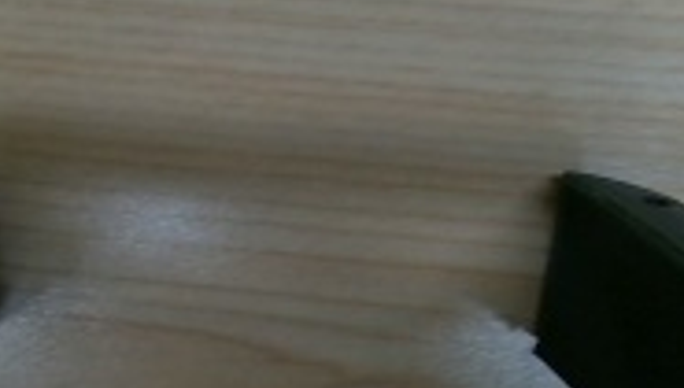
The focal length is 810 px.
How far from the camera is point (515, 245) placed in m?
0.109

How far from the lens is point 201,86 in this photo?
96 millimetres

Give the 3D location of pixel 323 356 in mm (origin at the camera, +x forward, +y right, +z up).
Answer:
(109, -3, -22)

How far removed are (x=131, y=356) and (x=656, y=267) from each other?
0.063m

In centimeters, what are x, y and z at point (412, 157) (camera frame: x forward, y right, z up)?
(10.4, 0.8, 0.5)

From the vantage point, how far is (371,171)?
4.06 inches

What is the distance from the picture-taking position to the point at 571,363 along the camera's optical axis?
93 millimetres

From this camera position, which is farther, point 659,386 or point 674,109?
point 674,109

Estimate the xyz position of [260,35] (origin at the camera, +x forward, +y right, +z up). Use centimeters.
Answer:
(9.6, -1.0, 1.9)

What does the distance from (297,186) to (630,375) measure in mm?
42

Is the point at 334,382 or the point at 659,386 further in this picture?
the point at 334,382

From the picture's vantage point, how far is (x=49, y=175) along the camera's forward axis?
0.096m

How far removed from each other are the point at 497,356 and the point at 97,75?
64mm

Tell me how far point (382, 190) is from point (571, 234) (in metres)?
0.022

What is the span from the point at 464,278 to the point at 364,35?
3.5 centimetres

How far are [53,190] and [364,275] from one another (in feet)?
0.136

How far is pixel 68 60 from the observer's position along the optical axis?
0.093m

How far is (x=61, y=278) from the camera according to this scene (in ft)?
0.328

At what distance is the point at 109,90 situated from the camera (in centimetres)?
9.4

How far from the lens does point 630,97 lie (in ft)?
0.349

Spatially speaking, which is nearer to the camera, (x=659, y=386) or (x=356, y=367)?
(x=659, y=386)
